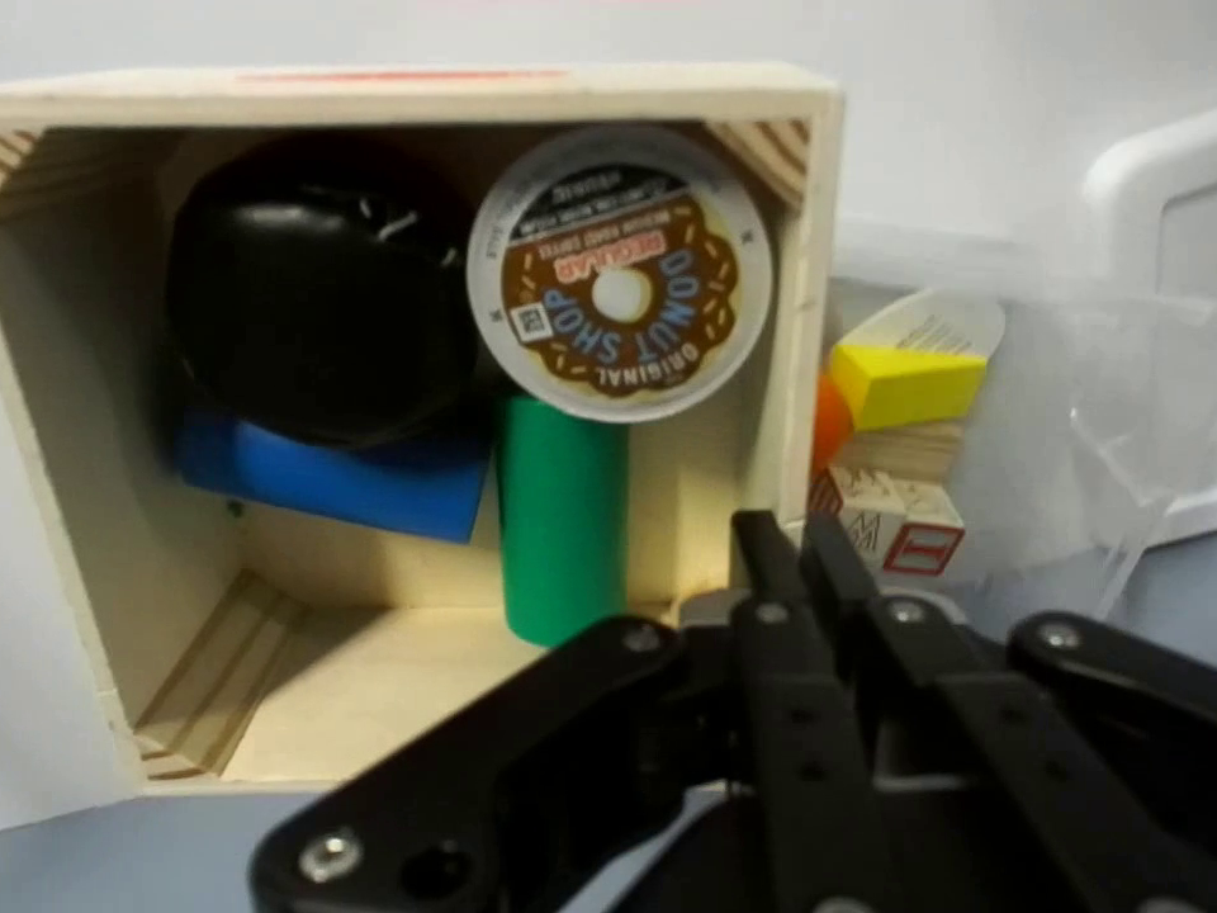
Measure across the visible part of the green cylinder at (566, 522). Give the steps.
Actual span ≈ 2.8 cm
Edges: (501, 522), (626, 522)
Span in pixels = 626 - 501 = 125 px
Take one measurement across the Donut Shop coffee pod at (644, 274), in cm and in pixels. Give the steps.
Actual span ≈ 5.0 cm
Edges: (467, 274), (772, 274)
Span in pixels = 772 - 467 = 305 px
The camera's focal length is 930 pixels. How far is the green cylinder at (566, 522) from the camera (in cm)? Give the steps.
Distance from the camera = focal length * actual span / span in pixels = 930 * 2.8 / 125 = 20.8 cm
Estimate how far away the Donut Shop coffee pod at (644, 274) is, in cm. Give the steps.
Distance from the camera = focal length * actual span / span in pixels = 930 * 5.0 / 305 = 15.2 cm
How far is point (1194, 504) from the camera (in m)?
0.446
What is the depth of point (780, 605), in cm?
12.9
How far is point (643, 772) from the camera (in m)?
0.122
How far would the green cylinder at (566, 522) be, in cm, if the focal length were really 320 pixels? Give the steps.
Distance from the camera = focal length * actual span / span in pixels = 320 * 2.8 / 125 = 7.2 cm
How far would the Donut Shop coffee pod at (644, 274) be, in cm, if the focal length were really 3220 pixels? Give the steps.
Distance from the camera = focal length * actual span / span in pixels = 3220 * 5.0 / 305 = 52.8 cm
